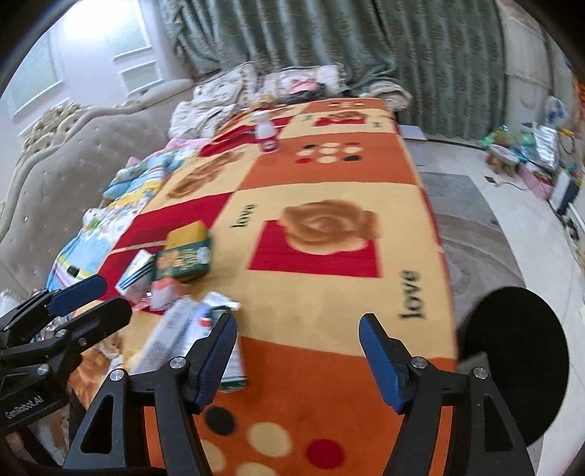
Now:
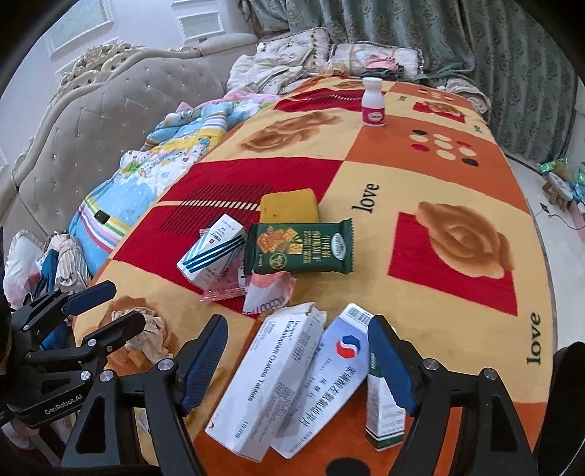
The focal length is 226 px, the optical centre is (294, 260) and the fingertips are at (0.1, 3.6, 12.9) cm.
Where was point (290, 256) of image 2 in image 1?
[174, 268]
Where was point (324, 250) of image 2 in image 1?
[194, 260]
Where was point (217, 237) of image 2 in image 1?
[136, 265]
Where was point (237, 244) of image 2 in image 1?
[150, 268]
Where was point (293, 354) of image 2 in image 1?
[167, 325]
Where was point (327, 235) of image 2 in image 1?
[196, 249]
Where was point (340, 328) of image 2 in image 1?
[202, 308]
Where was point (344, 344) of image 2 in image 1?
[204, 318]
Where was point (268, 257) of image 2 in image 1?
[163, 272]
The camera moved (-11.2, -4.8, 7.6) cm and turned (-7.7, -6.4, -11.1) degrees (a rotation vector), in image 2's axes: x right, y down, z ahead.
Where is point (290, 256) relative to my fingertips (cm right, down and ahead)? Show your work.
In image 1: (174, 268)
Lens distortion: too large to triangulate
Estimated depth ≈ 18.9 cm
Right of the camera = (x - centre x) * depth / focal length = (290 - 294) * 18.9 / 226 = -0.3 cm
Down from the camera = (y - centre y) * depth / focal length = (256 - 260) * 18.9 / 226 = -0.3 cm
Offset = (right, down, depth) - fingertips = (-0.3, -0.3, 18.9) - (0.1, 3.6, 12.9) = (-0.4, -3.9, 6.0) cm
Would closing now pinch that exact spot? no
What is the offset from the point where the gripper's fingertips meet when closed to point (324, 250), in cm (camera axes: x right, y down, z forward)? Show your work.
In image 1: (194, 260)
Lens distortion: too large to triangulate
Estimated depth ≈ 18.8 cm
Right of the camera = (x - centre x) * depth / focal length = (324 - 294) * 18.8 / 226 = 2.5 cm
Down from the camera = (y - centre y) * depth / focal length = (250 - 260) * 18.8 / 226 = -0.8 cm
Offset = (right, down, depth) - fingertips = (2.5, -0.8, 18.8) - (0.1, 3.6, 12.9) = (2.4, -4.4, 5.9) cm
Would closing now pinch that exact spot? no
